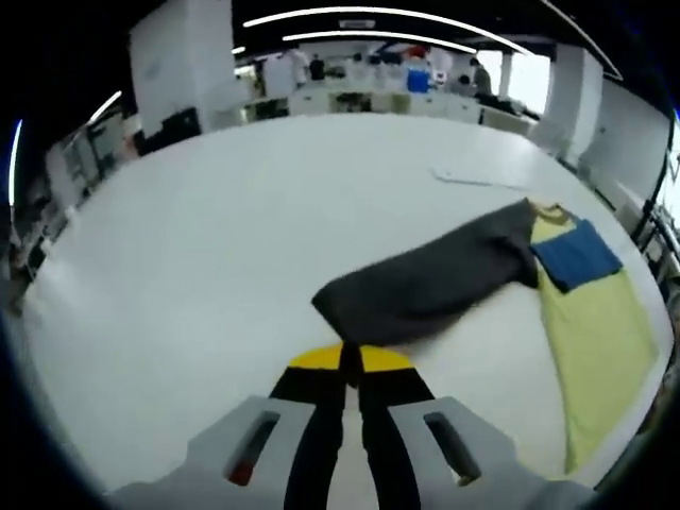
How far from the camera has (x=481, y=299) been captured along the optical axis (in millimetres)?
200

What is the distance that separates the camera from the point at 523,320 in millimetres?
176

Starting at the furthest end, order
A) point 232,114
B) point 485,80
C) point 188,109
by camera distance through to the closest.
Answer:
point 485,80 > point 232,114 > point 188,109

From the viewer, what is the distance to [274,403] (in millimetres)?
57

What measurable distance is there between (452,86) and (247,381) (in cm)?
462.0

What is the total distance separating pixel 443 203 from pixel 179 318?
388 mm

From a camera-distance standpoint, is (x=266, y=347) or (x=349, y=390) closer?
(x=349, y=390)

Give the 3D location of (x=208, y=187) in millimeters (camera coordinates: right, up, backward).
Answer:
(-292, 131, -396)

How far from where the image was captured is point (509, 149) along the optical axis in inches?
23.14

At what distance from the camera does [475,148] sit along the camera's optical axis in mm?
537

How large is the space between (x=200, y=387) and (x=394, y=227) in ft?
0.919

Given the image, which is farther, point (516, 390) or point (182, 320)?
point (182, 320)

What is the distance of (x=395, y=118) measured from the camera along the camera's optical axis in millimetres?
738

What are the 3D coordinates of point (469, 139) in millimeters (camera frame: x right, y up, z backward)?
(395, 361, -602)

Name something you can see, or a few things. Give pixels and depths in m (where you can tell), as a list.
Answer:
- dark grey sleeve (425, 279)
- white tabletop (191, 266): 0.242 m
- paper sheet (472, 176): 0.394 m
- yellow T-shirt (595, 340)

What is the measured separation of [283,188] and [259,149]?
0.268 m

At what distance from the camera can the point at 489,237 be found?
253mm

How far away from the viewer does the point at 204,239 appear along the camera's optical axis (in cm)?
27.8
